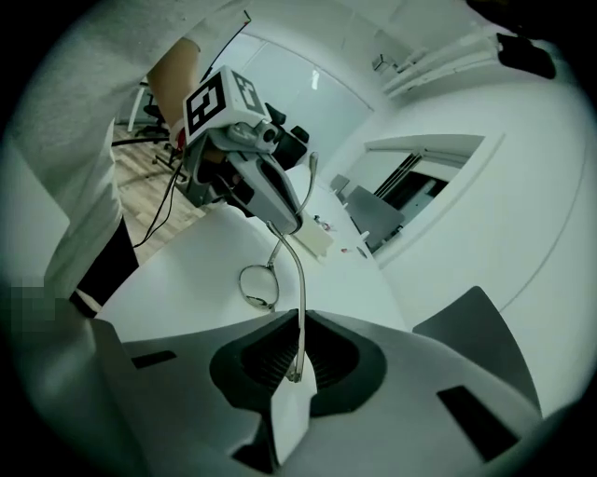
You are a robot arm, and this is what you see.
how about the point at (394, 319), is it farther than 71 centimeters from the camera
Answer: No
Are the camera and the point at (206, 269) separated by more than 9.8 centimeters?
Answer: Yes
quick q: the point at (272, 308) farther from cam than the point at (380, 133)?
Answer: No
Which sits in front relative to the camera, the point at (370, 237) or the point at (270, 168)?
Answer: The point at (270, 168)
depth from camera for the point at (193, 231)
(in cm) No need to be exact.
Answer: Roughly 15 centimeters
What distance is there between the point at (206, 269) and the point at (272, 308), in cm? No need to be exact.
Answer: Roughly 9 centimeters
